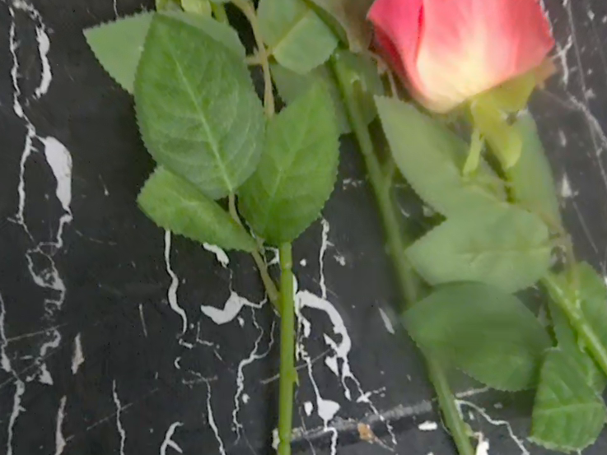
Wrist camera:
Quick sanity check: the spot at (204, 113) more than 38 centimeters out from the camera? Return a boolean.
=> false
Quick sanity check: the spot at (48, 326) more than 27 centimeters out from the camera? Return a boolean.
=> false
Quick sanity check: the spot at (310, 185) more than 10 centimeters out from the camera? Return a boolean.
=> true
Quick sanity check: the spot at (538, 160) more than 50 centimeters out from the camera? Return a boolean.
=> false
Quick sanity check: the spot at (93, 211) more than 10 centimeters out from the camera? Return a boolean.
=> true
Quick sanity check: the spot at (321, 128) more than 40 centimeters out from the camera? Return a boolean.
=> false
